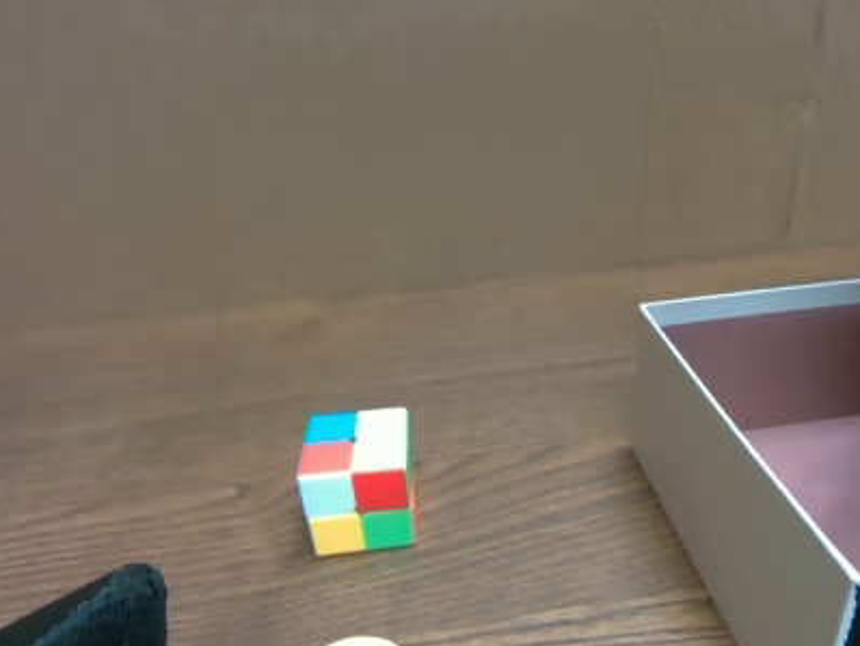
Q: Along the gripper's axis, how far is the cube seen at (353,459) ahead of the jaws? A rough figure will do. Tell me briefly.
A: 0.20 m or so.
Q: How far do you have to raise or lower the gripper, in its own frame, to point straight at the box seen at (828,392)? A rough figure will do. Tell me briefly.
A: Move the gripper 0.13 m down.
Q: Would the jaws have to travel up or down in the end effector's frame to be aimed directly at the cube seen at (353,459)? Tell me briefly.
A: The gripper should go down.
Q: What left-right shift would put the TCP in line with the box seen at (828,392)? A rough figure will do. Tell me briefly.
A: It's 0.19 m right.
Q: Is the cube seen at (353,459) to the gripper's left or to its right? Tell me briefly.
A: Hmm, left.
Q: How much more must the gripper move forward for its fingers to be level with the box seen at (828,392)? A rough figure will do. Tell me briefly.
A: I'd say 0.29 m.
